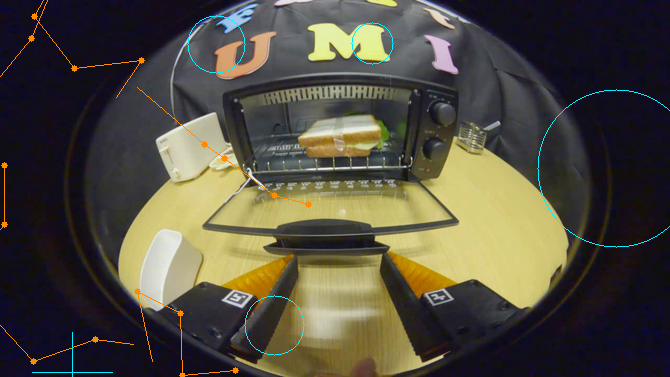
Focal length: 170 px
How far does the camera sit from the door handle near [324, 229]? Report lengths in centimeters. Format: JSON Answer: {"estimate_cm": 13.6}
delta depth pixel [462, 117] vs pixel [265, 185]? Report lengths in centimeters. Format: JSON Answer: {"estimate_cm": 37.3}
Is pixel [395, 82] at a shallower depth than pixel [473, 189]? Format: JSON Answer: {"estimate": true}
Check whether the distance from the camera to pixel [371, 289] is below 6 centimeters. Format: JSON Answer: {"estimate": false}
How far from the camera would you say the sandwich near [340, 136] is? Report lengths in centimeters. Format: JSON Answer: {"estimate_cm": 18.6}
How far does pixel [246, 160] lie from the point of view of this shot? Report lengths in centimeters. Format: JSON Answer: {"estimate_cm": 23.8}
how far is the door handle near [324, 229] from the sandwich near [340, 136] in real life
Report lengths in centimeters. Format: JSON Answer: {"estimate_cm": 12.0}
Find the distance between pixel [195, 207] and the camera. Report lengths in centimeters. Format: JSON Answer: {"estimate_cm": 24.3}
